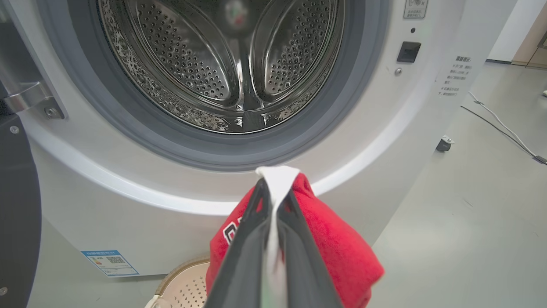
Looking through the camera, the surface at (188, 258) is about 40.0 cm away.
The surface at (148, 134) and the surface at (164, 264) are 29.2 cm apart.
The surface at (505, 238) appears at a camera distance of 61.5 cm.
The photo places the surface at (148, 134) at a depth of 25.7 cm.
